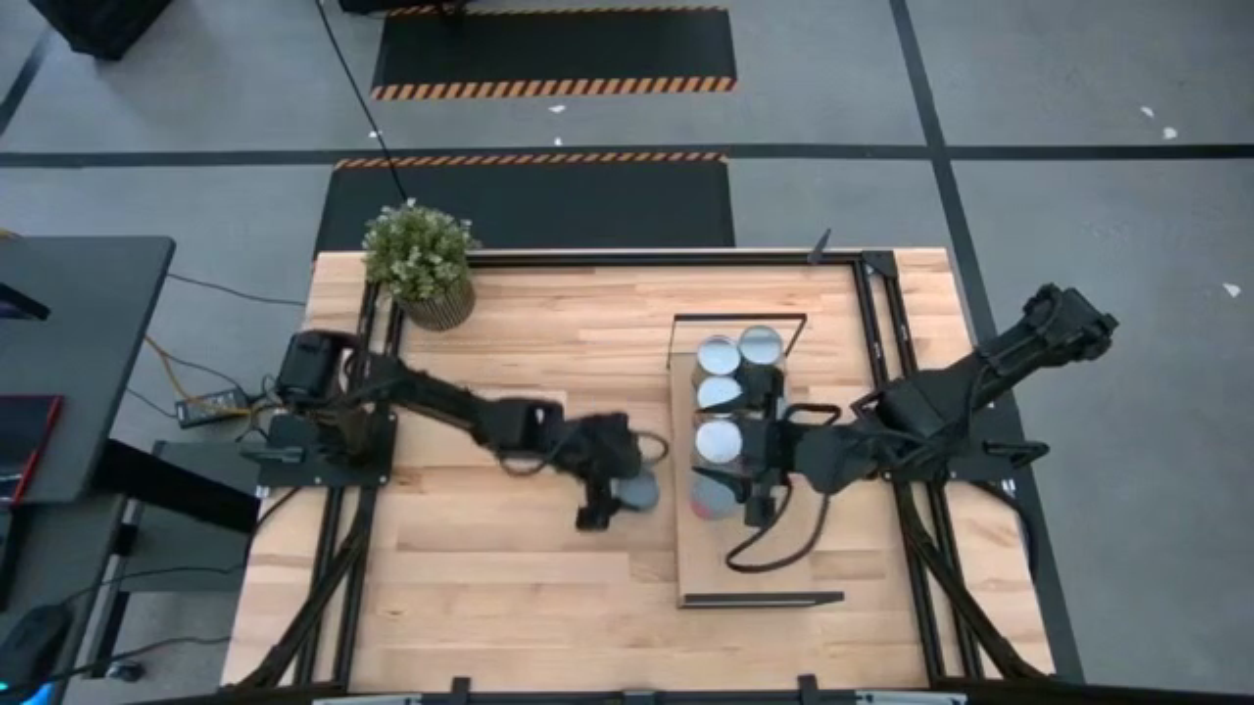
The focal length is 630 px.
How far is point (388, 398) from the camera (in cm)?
69.4
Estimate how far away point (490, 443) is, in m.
0.80
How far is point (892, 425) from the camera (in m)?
0.63
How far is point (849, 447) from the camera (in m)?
0.58
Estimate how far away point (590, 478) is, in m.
0.89
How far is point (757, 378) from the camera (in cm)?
70.5
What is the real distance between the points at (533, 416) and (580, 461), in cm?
9.8
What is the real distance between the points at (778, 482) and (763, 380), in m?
0.12
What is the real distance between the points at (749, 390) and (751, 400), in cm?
1.2
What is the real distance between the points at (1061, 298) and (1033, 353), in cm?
11.8
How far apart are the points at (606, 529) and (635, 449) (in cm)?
11.8
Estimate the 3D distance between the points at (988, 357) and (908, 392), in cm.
9.5
